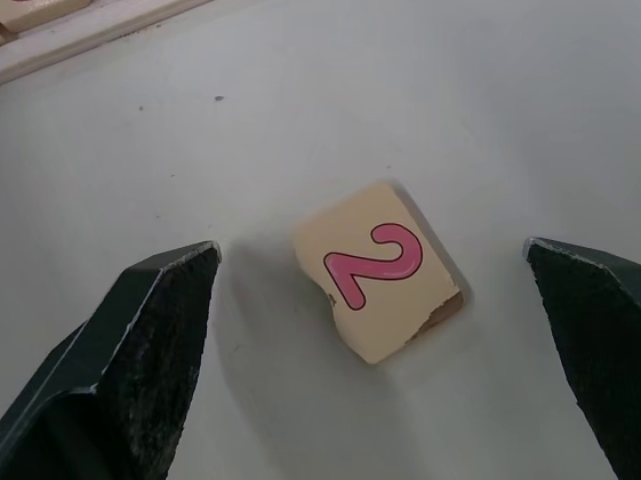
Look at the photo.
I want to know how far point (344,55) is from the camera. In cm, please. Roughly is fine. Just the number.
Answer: 12
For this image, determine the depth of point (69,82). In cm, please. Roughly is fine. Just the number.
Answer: 13
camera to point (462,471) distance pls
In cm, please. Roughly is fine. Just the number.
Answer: 9
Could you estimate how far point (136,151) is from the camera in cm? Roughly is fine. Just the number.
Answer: 12
